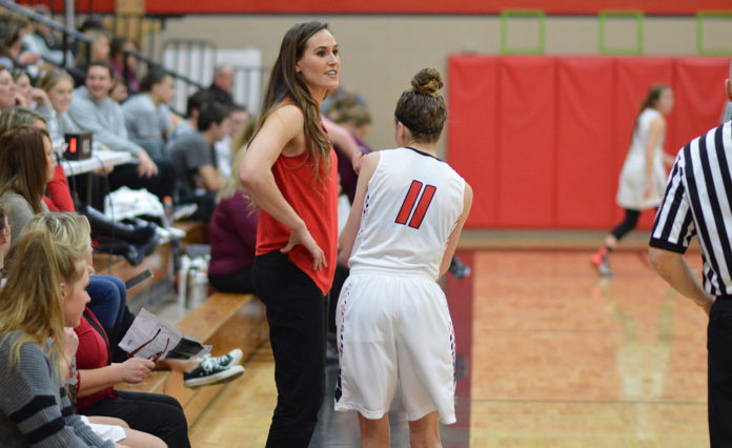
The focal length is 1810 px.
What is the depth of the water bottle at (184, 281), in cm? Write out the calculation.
Endpoints: (186, 255), (180, 304)
Physical size ~ 29.1 cm
Apparent size = sqrt((186 - 180)**2 + (304 - 255)**2) = 49 px
Depth = focal length * physical size / apparent size = 1810 * 29.1 / 49 = 1074.9 cm
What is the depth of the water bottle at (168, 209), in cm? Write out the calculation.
Endpoints: (167, 195), (170, 226)
Physical size ~ 19.9 cm
Apparent size = sqrt((170 - 167)**2 + (226 - 195)**2) = 31 px
Depth = focal length * physical size / apparent size = 1810 * 19.9 / 31 = 1161.9 cm
